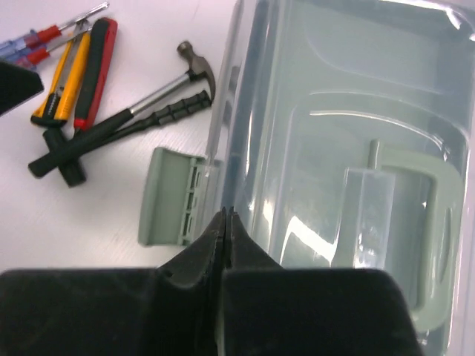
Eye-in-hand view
In the photo, the handle located at column 105, row 29 is found to the left of the gripper.
From the fingertips, the distance to the yellow utility knife located at column 53, row 113 comes to 12.0 inches.
The handle located at column 105, row 29 lies at roughly 13.3 inches from the camera.
